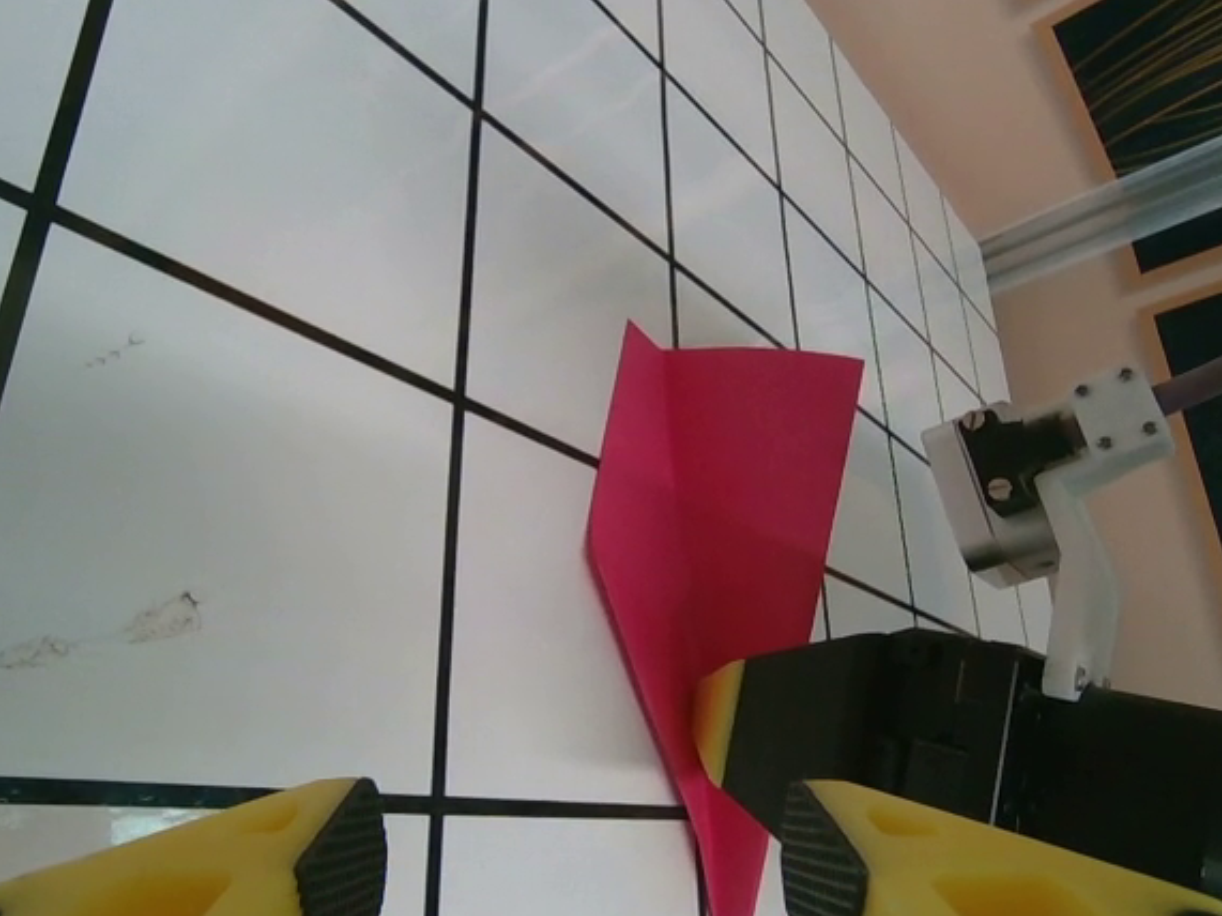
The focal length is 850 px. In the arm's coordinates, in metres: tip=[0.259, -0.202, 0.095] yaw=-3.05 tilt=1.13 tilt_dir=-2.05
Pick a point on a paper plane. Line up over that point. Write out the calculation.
Paper plane: pixel (715, 484)
Where the gripper would land: (202, 833)
Offset right in the picture: about 0.148 m
Offset up in the picture: about 0.113 m
Picture right, in the arm's axes = (cos(yaw), sin(yaw)) = (cos(-3.05), sin(-3.05)) = (-0.996, -0.091)
Picture up, in the arm's axes = (-sin(yaw), cos(yaw)) = (0.091, -0.996)
Move = offset right * picture right + offset up * picture up = 0.148 * (-0.996, -0.091) + 0.113 * (0.091, -0.996) = (-0.137, -0.126) m
New position = tip + move = (0.259, -0.202) + (-0.137, -0.126) = (0.122, -0.328) m
Length of the move = sqrt((-0.137)^2 + (-0.126)^2) = 0.186 m
Lined up to begin with (within 0.02 m)? 0.186 >= 0.02, so no
